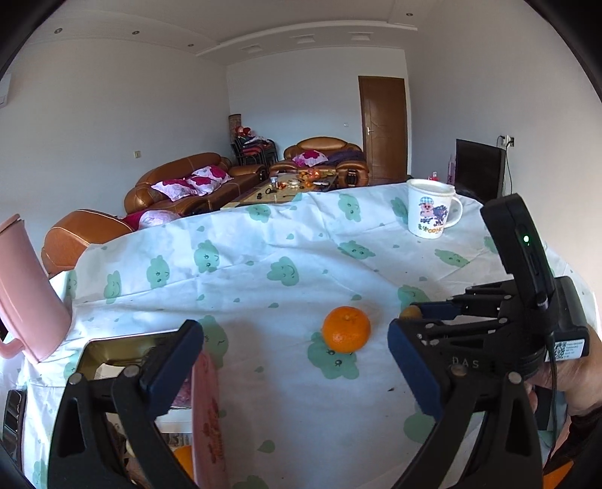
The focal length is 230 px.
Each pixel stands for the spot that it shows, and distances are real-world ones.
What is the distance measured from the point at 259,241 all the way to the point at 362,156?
11.803 ft

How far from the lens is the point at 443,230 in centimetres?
39.9

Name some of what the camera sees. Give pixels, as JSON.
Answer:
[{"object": "dark phone", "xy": [11, 412]}]

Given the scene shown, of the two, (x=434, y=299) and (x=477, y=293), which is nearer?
(x=477, y=293)

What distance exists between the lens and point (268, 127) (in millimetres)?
3963

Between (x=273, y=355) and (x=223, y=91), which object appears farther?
(x=223, y=91)

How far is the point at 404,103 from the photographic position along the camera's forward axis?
3.180 meters

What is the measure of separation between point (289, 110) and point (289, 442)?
15.193ft

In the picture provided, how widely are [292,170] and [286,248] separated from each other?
317.1cm

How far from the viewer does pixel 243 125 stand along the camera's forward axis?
404.7cm

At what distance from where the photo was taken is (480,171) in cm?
121.1

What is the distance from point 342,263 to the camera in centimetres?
32.1

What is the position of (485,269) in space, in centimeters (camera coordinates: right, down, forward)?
(30.8, 1.9, 27.7)

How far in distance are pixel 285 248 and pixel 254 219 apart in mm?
77

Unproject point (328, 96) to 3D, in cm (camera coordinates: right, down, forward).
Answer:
(61.7, -296.5, 344.1)

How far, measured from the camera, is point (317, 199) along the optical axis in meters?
0.436

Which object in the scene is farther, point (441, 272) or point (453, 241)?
point (453, 241)

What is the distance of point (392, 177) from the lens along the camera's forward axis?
12.969ft
